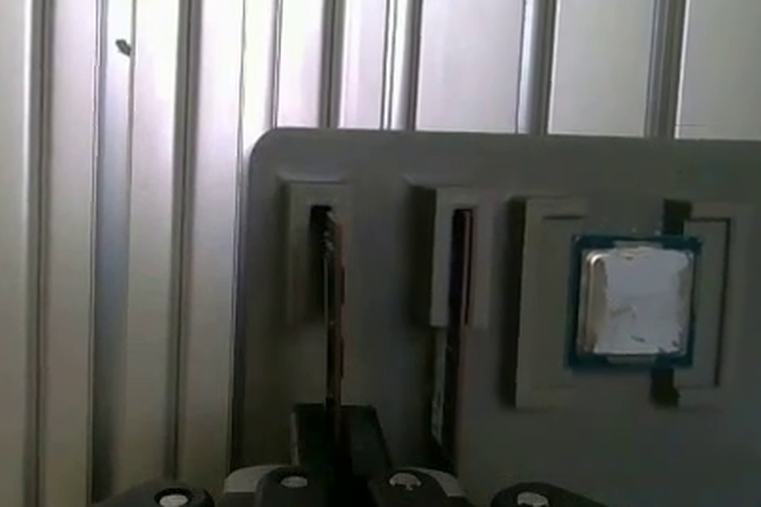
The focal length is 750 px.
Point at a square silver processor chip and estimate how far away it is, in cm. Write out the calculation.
Position in the image: (635, 283)
Edge pixels: (632, 358), (638, 243)
Span in the image = √((638 − 632)² + (358 − 243)²) = 115 px
Real span ≈ 3.1 cm
Depth = focal length × real span ÷ span in the image = 750 × 3.1 ÷ 115 = 20.2 cm
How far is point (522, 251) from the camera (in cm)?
19.8
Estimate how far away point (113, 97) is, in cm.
20.5
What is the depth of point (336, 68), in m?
0.21
